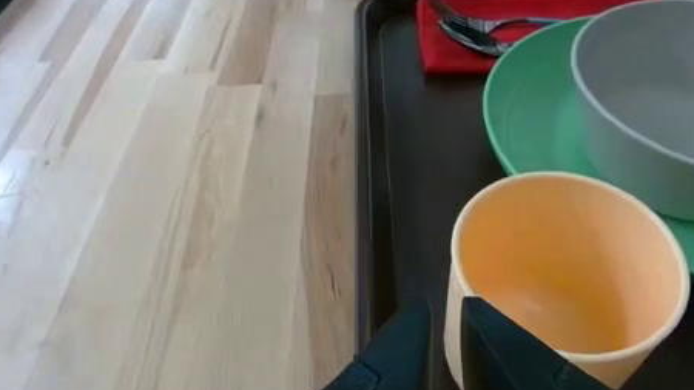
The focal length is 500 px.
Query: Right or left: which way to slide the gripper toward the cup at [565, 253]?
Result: right
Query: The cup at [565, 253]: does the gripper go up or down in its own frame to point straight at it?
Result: down
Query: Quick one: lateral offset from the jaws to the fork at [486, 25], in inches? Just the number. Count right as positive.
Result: 2.4
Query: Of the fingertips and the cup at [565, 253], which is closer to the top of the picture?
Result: the cup at [565, 253]
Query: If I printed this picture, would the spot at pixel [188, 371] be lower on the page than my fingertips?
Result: yes
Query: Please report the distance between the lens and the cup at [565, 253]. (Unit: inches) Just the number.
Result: 9.4
